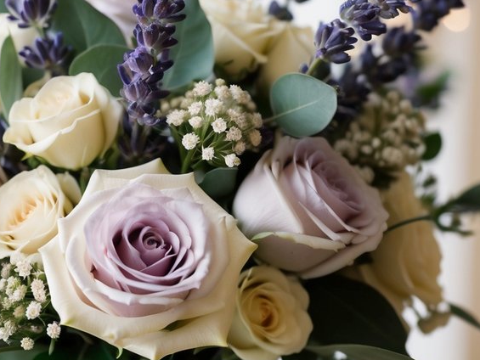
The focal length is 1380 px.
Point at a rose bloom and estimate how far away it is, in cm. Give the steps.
Pixel: (146, 263)
Edges: (57, 228), (234, 295)
Size in pixels = sqrt((234 - 57)^2 + (295 - 228)^2) = 189 px
Physical size: about 7.1 cm
Distance = focal length * physical size / size in pixels = 1380 * 7.1 / 189 = 51.8 cm
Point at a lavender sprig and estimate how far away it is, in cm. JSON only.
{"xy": [155, 37], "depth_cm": 52.6}
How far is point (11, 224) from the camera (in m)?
0.552
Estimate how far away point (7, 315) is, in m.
0.541
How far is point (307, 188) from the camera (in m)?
0.546
